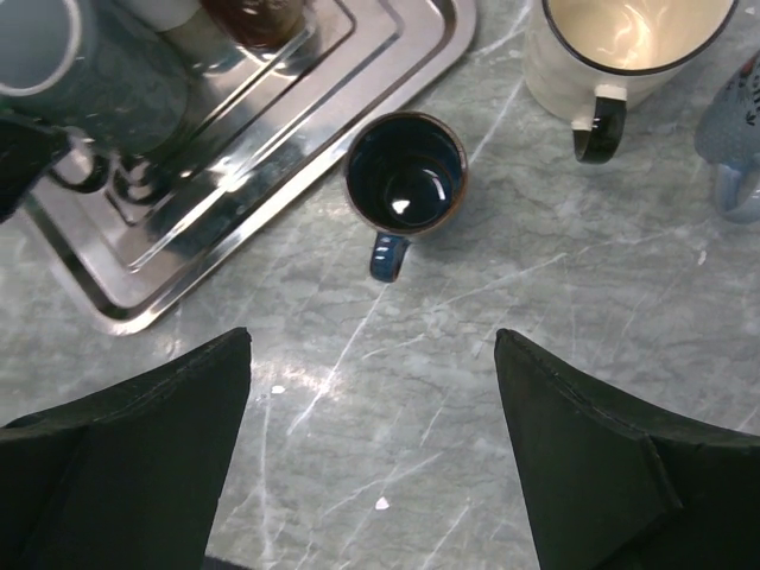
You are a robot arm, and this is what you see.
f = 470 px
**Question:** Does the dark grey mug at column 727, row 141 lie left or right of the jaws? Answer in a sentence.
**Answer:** It's right for the dark grey mug at column 727, row 141.

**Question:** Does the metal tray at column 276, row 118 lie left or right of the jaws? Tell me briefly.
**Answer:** It's left for the metal tray.

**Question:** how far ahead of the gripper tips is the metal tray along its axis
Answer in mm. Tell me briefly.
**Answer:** 214 mm from the fingertips.

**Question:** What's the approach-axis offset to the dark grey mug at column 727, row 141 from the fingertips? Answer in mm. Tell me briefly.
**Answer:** About 137 mm along the axis.

